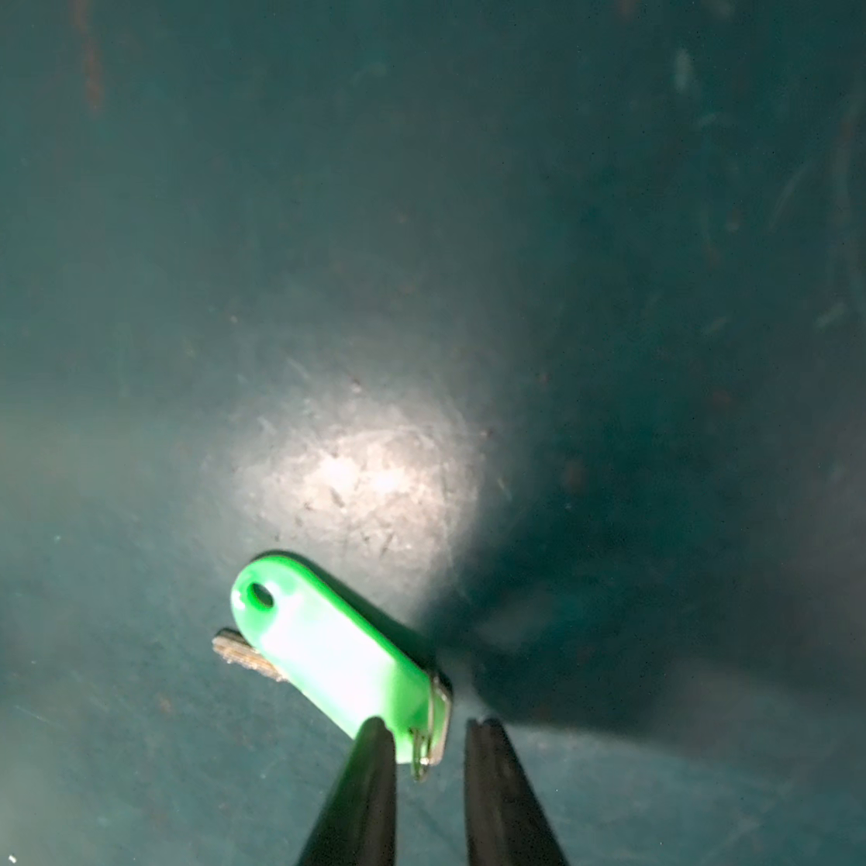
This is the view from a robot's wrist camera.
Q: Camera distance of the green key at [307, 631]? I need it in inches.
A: 4.1in
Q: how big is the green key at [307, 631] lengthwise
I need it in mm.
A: 52mm
